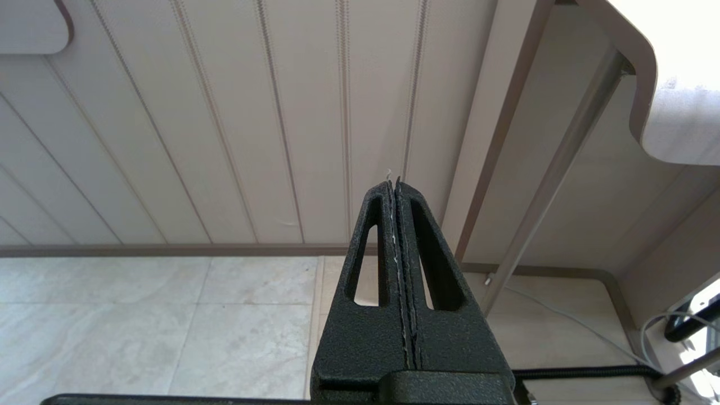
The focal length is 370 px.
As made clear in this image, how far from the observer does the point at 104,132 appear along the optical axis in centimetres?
73.0

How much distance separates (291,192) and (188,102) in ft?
0.951

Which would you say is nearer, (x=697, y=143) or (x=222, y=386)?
(x=697, y=143)

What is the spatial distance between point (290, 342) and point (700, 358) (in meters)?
0.846

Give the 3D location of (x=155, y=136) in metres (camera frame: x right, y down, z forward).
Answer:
(-0.412, -0.145, 0.738)

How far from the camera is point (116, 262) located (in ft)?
3.310

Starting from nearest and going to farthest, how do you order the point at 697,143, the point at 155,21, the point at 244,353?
the point at 697,143
the point at 155,21
the point at 244,353

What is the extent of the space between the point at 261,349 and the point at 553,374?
2.174 ft

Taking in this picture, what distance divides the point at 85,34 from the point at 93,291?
2.205ft

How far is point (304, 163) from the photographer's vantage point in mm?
799

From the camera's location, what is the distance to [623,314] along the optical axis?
901 mm

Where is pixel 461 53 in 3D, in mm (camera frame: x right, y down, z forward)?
(169, -258, 613)

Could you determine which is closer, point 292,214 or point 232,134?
point 232,134

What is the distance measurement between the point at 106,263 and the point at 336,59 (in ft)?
2.842

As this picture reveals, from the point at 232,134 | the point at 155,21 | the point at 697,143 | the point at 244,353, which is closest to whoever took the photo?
the point at 697,143

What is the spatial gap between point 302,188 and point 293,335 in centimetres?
35.0

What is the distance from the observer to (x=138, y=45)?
60.3 cm

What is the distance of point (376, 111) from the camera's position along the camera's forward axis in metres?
0.703

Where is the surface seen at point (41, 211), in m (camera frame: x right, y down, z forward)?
(-0.787, 0.007, 0.904)

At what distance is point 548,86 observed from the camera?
613 mm

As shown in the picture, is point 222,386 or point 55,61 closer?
point 55,61

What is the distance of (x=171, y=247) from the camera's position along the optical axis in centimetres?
100.9

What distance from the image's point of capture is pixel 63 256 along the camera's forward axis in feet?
3.374
